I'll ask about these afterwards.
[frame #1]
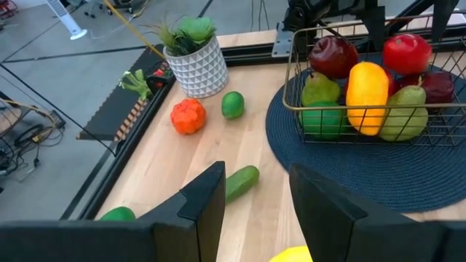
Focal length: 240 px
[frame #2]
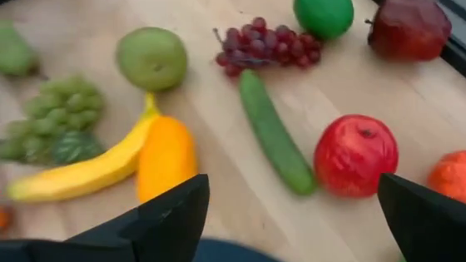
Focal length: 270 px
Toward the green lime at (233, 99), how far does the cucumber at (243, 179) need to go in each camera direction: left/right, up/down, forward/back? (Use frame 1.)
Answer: left 1.6 cm, up 14.8 cm and forward 11.6 cm
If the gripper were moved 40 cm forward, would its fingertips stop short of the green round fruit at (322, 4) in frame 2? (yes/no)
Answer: no
